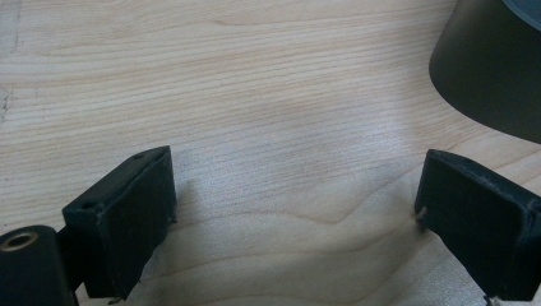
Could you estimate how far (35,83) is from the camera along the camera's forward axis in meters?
0.152

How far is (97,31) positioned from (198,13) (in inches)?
2.47

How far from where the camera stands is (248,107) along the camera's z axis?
150 mm

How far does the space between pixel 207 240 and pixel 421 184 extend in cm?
9.0

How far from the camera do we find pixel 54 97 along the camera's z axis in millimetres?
149

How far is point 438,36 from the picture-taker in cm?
17.6

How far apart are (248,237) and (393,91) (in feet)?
0.376

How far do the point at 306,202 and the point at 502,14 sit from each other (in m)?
0.112

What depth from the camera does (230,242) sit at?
0.402ft

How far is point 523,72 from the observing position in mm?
116

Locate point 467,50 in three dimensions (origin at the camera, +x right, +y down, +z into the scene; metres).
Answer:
(0.095, -0.049, 0.131)

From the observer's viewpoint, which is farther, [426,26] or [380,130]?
[426,26]

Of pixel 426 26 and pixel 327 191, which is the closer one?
pixel 327 191

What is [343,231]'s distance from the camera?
0.126m

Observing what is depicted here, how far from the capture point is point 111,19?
6.82 inches

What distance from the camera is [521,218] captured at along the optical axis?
0.209 ft

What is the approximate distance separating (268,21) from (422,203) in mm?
141

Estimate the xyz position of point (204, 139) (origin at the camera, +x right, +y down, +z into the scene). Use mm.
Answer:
(-33, -7, 142)

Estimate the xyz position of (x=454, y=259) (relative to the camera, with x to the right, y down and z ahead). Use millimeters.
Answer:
(83, 48, 122)

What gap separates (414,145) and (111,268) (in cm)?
14.2
